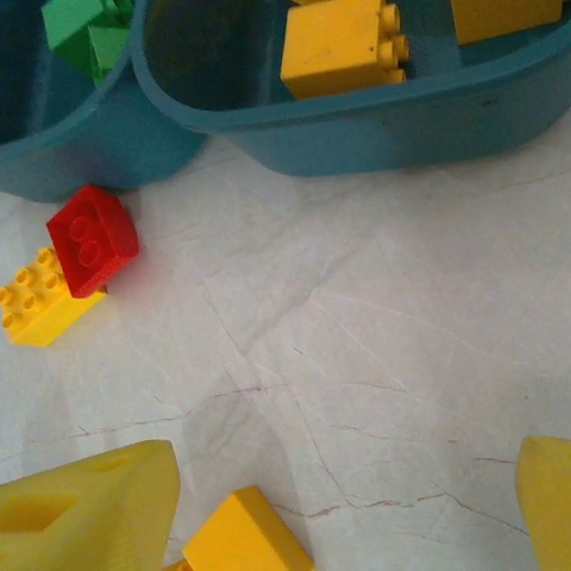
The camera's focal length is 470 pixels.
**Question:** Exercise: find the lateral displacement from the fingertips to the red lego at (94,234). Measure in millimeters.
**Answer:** About 118 mm to the left, I think.

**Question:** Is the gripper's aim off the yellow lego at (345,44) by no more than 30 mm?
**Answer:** no

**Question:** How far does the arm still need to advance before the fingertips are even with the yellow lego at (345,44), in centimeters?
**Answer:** About 12.5 cm along the axis.

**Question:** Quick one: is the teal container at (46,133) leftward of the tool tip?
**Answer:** yes

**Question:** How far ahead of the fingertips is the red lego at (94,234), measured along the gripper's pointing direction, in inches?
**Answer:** 5.5 in in the pointing direction.

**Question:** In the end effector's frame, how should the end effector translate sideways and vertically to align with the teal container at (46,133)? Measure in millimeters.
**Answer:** You'd move 114 mm to the left and 47 mm up.

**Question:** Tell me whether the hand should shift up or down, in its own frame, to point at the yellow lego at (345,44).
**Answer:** In the tool frame, the vertical direction toward the yellow lego at (345,44) is up.

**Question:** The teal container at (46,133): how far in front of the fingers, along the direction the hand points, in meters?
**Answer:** 0.117 m from the fingertips.

